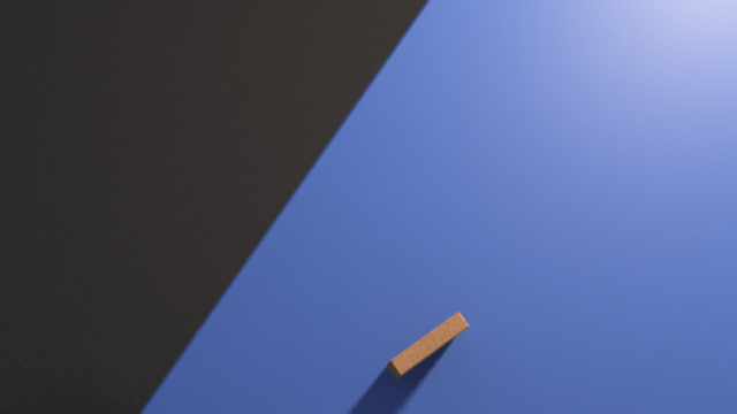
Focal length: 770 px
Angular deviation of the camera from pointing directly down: 14°
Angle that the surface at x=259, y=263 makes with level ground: 0°
